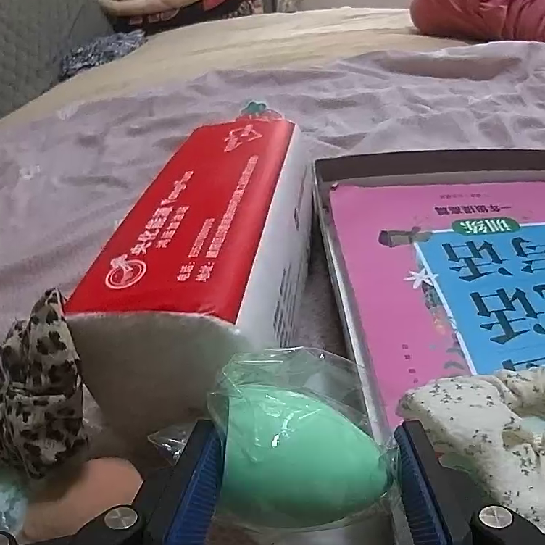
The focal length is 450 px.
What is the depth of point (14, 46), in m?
0.852
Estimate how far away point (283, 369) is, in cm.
12.2
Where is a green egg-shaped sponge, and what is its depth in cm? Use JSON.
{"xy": [298, 464], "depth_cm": 10.4}
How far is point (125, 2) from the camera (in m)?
1.394
